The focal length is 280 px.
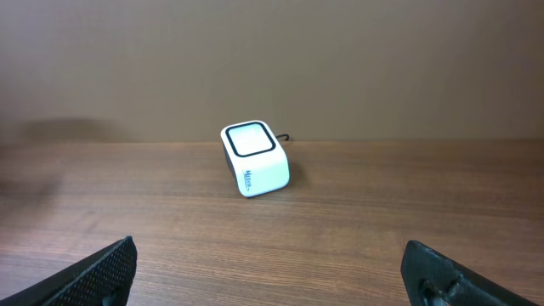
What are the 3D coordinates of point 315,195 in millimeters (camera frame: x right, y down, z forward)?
(75, 69, 443)

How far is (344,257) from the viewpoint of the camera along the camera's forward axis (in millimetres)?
326

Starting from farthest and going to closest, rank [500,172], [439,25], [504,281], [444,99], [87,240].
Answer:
[444,99], [439,25], [500,172], [87,240], [504,281]

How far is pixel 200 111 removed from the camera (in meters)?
0.653

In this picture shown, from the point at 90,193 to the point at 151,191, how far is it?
12.6cm

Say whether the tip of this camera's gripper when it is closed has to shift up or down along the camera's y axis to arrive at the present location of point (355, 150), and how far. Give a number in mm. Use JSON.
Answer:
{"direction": "up", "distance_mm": 40}

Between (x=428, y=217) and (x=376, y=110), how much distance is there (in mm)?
268

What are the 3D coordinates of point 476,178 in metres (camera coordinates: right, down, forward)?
(0.336, 0.042, 0.442)

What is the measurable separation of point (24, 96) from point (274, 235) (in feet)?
2.617

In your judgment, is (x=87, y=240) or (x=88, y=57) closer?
(x=87, y=240)

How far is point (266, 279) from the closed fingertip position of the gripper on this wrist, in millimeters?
238

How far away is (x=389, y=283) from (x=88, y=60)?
748mm

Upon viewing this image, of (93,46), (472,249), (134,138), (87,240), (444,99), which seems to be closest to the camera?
(472,249)

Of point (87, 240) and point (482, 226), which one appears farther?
point (87, 240)

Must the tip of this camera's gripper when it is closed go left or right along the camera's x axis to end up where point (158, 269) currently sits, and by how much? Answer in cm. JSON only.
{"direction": "left", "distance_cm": 13.5}

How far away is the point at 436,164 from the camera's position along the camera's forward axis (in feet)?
1.610

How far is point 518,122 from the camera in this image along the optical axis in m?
0.534

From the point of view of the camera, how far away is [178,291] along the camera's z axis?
304 millimetres

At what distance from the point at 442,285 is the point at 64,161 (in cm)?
80.7

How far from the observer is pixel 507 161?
1.574 ft

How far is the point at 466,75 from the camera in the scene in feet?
1.679

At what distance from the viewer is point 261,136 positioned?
1.603 feet

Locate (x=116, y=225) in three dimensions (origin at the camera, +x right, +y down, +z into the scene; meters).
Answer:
(-0.235, 0.113, 0.421)

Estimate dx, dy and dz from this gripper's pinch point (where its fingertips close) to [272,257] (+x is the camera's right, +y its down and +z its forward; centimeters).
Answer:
(0.4, 9.3, 24.1)

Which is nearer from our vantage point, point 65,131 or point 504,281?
point 504,281

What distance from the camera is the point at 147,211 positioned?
1.468 feet

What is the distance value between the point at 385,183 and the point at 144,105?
0.571 metres
